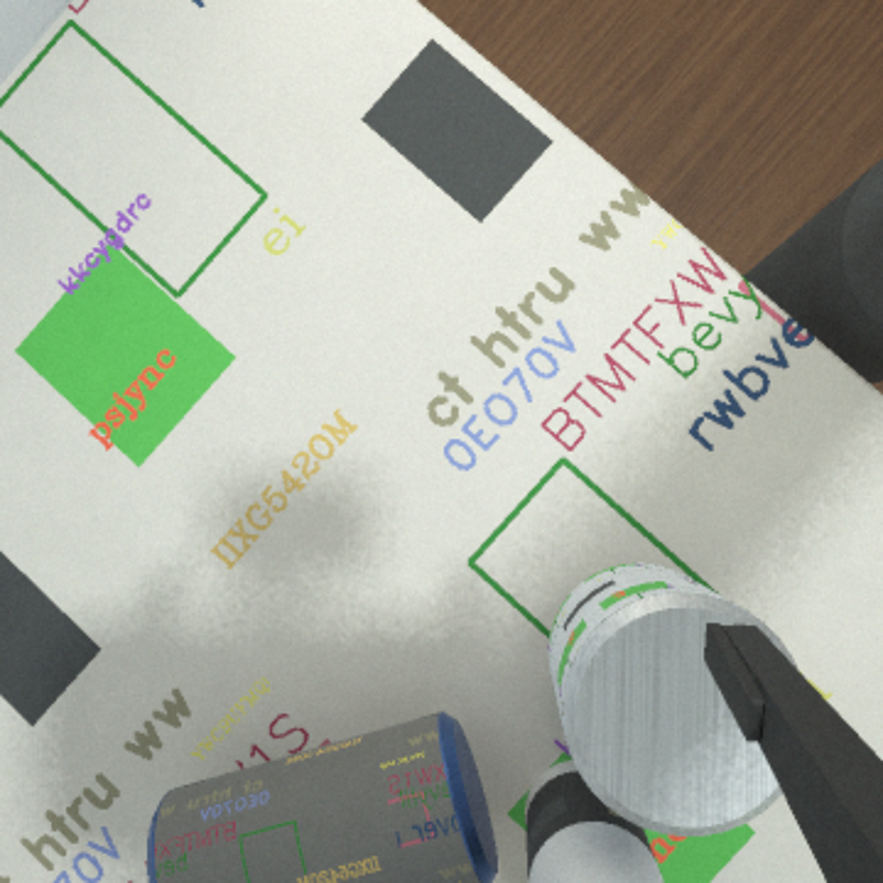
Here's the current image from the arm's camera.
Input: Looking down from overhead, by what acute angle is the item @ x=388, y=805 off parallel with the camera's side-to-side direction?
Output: 17 deg
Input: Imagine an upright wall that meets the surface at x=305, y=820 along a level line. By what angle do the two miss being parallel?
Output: 61 deg
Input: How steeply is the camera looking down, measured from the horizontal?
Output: 86 deg
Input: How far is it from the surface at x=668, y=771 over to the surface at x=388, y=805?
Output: 10.6 cm
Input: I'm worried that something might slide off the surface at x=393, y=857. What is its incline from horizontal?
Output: 7 deg
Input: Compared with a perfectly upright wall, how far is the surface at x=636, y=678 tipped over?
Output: 90 deg
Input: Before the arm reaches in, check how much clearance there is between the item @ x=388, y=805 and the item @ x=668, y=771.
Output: 4.1 cm
